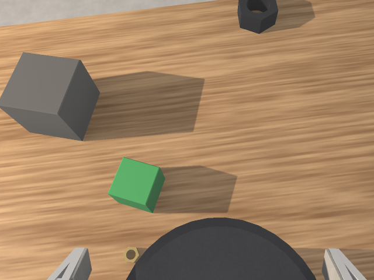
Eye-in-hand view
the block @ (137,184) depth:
21cm
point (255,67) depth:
28cm
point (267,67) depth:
28cm
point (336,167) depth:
24cm
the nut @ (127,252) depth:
22cm
